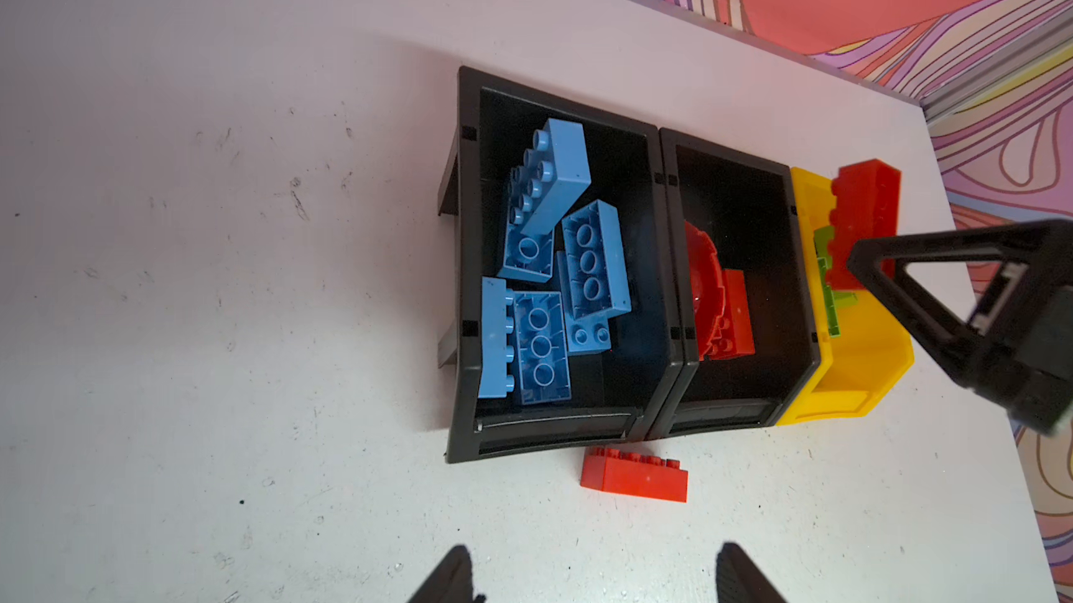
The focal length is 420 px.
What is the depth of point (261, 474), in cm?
20.2
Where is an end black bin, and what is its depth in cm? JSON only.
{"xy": [622, 380], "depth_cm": 26.9}
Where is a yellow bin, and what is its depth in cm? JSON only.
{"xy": [868, 357], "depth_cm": 37.8}
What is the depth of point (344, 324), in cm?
23.0
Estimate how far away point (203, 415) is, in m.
0.197
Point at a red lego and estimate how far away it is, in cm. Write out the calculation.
Position in the image: (622, 473)
Opposite edges: (583, 466), (687, 483)
Apparent size = sqrt((687 - 583)^2 + (483 - 466)^2) = 105 px
Physical size ≈ 7.1 cm
Depth = focal length * physical size / apparent size = 420 * 7.1 / 105 = 28.4 cm
